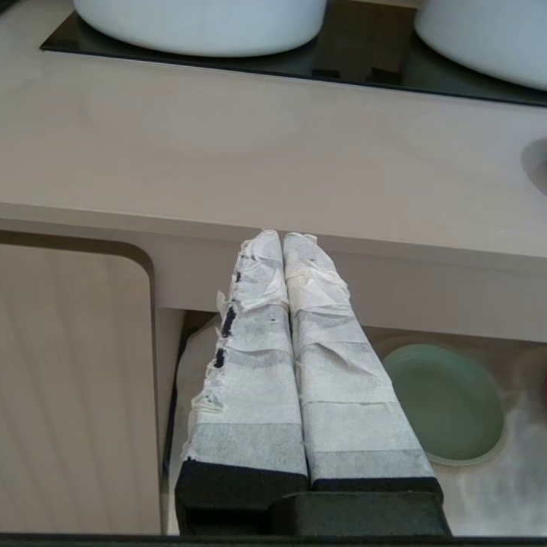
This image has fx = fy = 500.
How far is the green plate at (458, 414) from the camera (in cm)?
74.6
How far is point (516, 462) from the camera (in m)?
0.723
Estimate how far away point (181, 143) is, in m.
0.430
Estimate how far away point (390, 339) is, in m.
0.850
